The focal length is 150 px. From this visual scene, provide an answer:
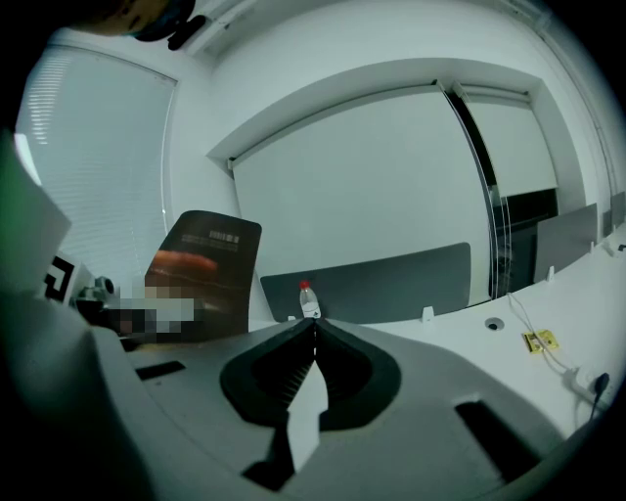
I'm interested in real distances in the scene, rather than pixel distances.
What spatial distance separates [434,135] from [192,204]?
3.987ft

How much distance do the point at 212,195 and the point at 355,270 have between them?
876 millimetres

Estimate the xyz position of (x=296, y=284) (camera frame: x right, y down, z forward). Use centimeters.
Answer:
(-6.9, 15.4, 57.2)

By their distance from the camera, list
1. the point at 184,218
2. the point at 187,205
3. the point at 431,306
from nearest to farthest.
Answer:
the point at 184,218 → the point at 431,306 → the point at 187,205

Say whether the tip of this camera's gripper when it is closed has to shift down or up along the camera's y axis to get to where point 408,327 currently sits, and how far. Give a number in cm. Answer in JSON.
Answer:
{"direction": "down", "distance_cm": 23.0}

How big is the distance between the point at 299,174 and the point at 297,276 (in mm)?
495

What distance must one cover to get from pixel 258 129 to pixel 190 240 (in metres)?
0.851

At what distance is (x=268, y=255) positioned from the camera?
0.835 m

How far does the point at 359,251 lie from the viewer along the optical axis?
646mm

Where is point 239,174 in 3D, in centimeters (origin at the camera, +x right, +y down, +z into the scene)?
(-48.6, -46.0, 84.0)

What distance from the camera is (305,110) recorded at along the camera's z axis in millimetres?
607

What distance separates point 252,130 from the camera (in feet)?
2.187

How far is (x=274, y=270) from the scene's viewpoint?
2.740 ft

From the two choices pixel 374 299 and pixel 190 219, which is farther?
pixel 374 299

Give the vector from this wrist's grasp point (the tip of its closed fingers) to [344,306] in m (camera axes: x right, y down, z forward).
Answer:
(0.122, 0.177, 0.415)

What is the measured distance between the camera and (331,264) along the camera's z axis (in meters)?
0.703

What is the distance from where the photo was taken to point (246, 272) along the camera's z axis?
0.176 meters

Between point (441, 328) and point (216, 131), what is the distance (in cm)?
144.6

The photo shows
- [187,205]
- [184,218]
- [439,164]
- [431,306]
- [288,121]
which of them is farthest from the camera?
[288,121]

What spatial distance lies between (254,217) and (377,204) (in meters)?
0.669

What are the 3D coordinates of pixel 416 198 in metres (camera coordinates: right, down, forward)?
(0.427, -0.199, 0.529)

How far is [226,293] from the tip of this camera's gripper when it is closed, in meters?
0.108

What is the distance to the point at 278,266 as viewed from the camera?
819mm

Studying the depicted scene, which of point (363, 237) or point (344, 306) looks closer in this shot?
point (344, 306)

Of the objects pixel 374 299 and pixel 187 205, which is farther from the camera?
pixel 187 205

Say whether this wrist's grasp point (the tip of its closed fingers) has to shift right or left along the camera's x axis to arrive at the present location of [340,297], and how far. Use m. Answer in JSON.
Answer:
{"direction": "right", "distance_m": 0.105}

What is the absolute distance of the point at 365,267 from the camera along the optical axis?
467 mm
